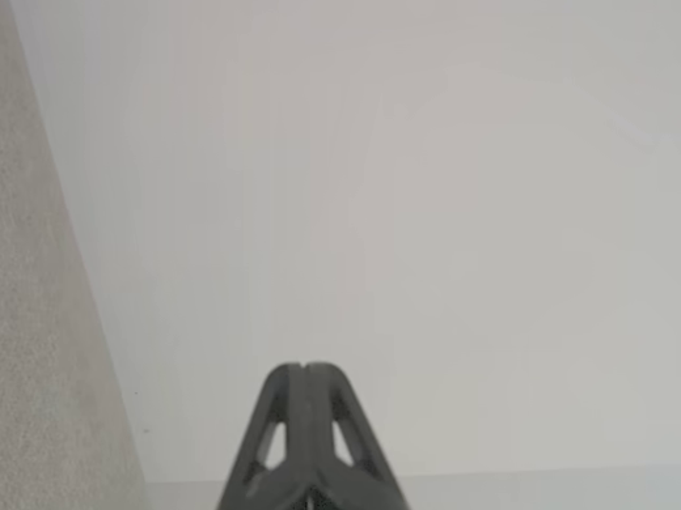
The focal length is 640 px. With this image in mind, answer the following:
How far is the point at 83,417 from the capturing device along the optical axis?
341mm

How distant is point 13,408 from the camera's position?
26.2 cm

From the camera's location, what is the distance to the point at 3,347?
0.844 feet

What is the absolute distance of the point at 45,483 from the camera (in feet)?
0.941
